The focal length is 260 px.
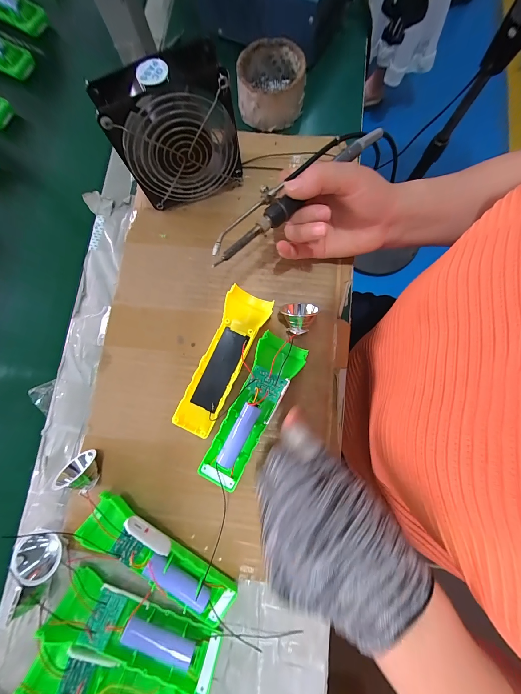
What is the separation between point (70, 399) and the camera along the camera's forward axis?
0.309 meters

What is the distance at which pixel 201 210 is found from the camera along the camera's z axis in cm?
33.8

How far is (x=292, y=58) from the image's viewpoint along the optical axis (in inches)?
13.52

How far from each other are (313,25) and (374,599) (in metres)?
0.603

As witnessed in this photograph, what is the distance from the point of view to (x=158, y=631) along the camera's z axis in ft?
0.791

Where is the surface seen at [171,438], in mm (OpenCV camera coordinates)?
(-98, 101, 291)

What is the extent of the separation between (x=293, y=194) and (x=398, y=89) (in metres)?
1.318

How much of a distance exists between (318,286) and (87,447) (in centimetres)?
31.9

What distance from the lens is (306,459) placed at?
0.203 meters

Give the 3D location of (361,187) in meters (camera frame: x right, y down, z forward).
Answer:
(0.092, -0.146, 0.241)

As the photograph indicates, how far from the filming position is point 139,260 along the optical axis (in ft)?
1.077

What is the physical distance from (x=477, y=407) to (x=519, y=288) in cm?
8.3

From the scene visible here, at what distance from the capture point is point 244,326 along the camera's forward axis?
0.977ft

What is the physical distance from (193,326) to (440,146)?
32.30 inches

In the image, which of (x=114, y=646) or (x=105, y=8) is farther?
(x=105, y=8)

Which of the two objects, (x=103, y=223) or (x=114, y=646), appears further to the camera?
(x=103, y=223)

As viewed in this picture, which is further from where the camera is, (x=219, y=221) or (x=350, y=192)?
(x=219, y=221)

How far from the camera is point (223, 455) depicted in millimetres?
259

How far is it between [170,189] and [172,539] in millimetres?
380

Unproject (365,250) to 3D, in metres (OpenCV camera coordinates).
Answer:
(0.115, -0.106, 0.289)

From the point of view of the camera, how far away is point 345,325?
1.008 feet
